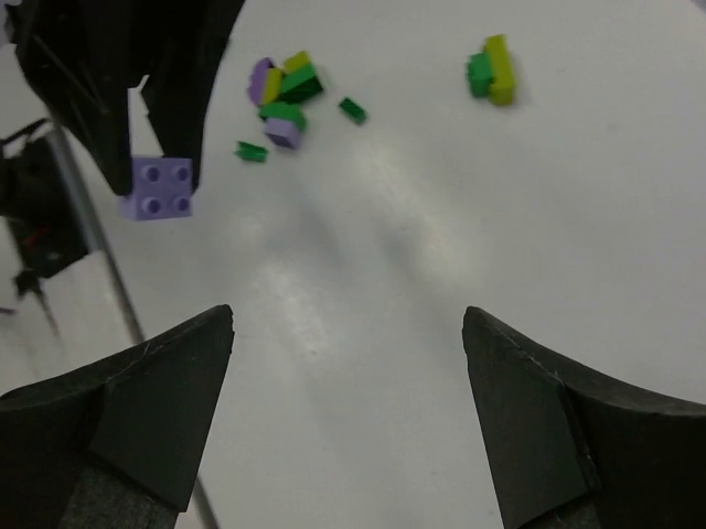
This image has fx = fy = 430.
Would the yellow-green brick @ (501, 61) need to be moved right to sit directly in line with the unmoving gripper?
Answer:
No.
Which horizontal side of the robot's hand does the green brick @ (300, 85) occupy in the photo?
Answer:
Left.
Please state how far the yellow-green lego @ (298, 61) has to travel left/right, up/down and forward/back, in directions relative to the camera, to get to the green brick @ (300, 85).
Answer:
Right by 3 mm, down by 31 mm and back by 5 mm.
